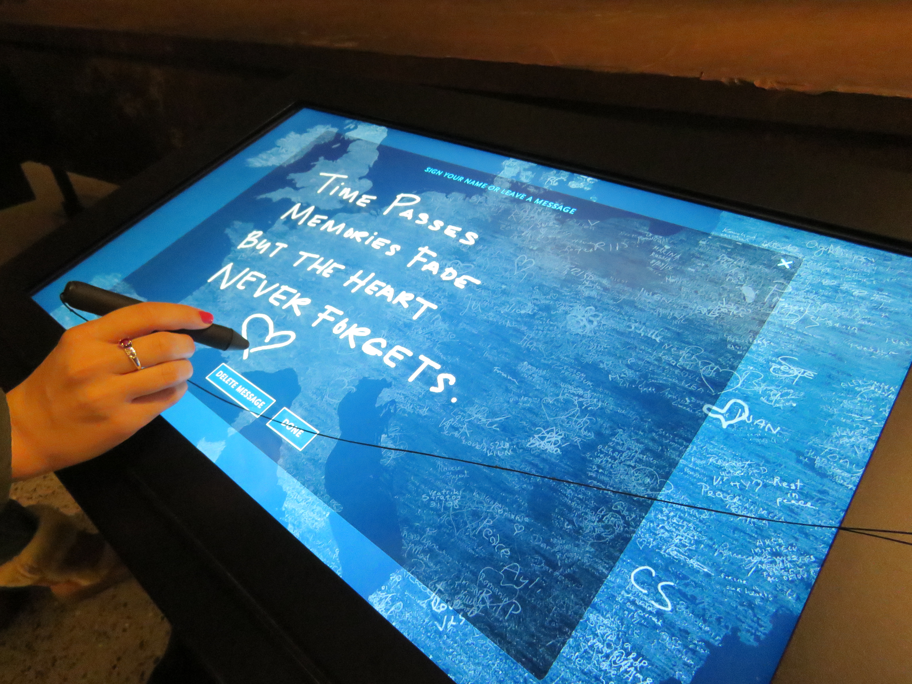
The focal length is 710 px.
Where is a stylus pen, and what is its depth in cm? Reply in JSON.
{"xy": [117, 302], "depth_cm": 54.0}
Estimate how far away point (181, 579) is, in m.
0.467
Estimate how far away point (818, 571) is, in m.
0.387
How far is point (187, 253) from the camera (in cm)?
65.1
